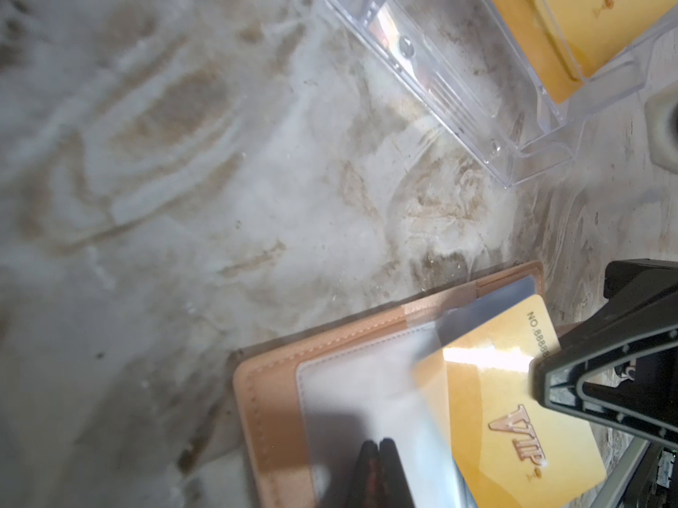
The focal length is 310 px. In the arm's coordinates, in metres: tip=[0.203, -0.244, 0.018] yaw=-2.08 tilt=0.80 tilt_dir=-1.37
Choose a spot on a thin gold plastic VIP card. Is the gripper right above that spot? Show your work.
Thin gold plastic VIP card: pixel (513, 448)
Spot straight below the gripper: (355, 449)
Error right in the image: about 0.060 m
Error up in the image: about -0.009 m
Image right, in the arm's axes = (cos(yaw), sin(yaw)) = (cos(-2.08), sin(-2.08)) = (-0.487, -0.873)
Image up, in the arm's axes = (-sin(yaw), cos(yaw)) = (0.873, -0.487)
Move = error right * image right + error up * image up = 0.060 * (-0.487, -0.873) + (-0.009) * (0.873, -0.487) = (-0.037, -0.048) m
Goal = tip + move = (0.203, -0.244) + (-0.037, -0.048) = (0.166, -0.292) m
Length of the move = sqrt((-0.037)^2 + (-0.048)^2) = 0.061 m
Lined up (within 0.02 m)? 0.061 >= 0.02, so no
